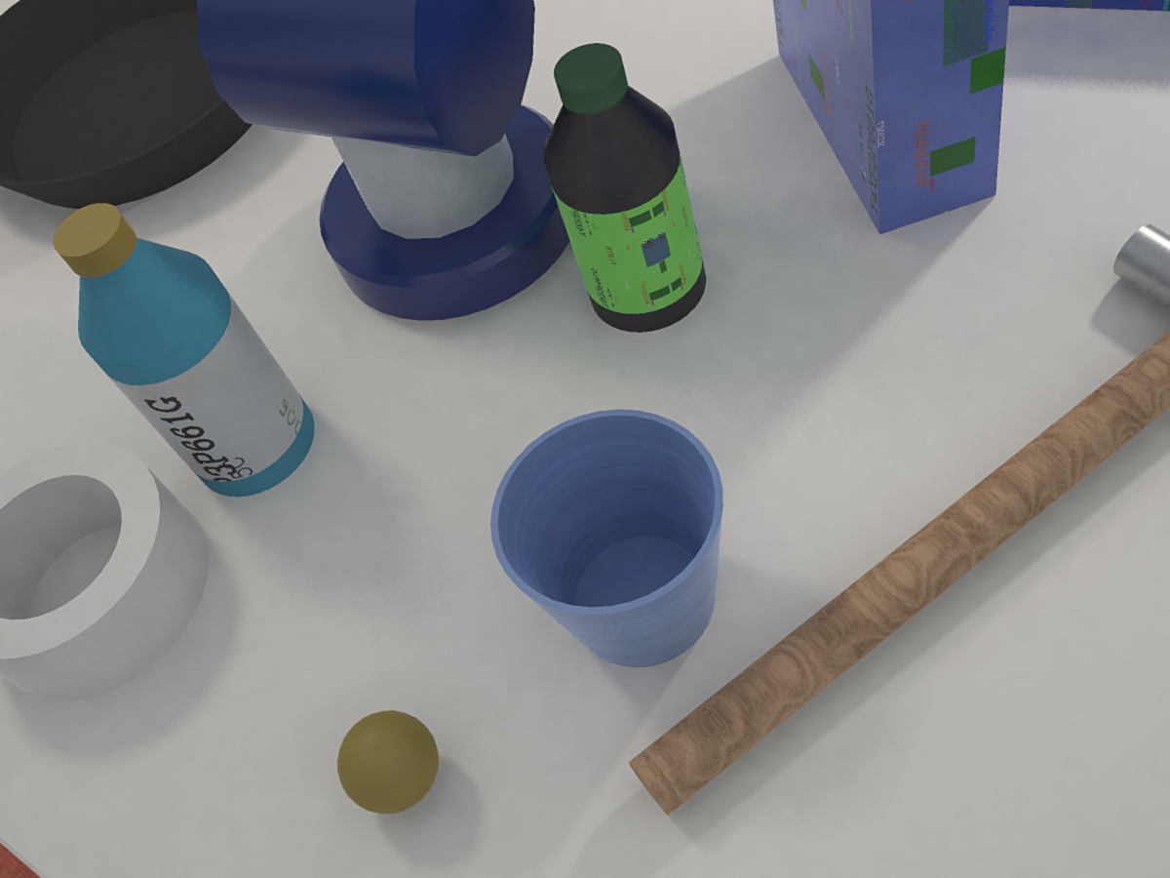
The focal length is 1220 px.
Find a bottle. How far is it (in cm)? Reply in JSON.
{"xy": [184, 354], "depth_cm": 53.4}
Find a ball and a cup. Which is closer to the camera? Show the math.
Ball: pixel (387, 762), depth ~ 47.6 cm
Cup: pixel (615, 533), depth ~ 54.4 cm
Comparison: 47.6 < 54.4
Closer to the camera: ball
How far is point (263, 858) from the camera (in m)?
0.506
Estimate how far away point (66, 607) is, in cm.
54.1
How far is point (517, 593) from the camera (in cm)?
55.0
